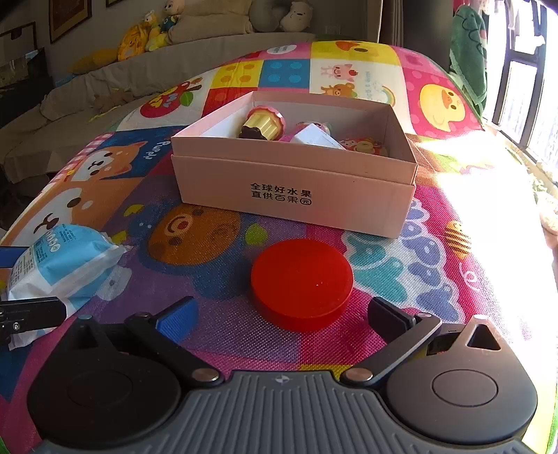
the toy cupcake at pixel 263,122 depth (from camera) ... 12.0 inches
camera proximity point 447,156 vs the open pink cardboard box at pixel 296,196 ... the open pink cardboard box at pixel 296,196
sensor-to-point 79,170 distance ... 12.9 inches
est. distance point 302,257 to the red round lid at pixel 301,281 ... 0.8 inches
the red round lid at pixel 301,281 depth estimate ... 6.1 inches
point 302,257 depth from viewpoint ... 6.6 inches
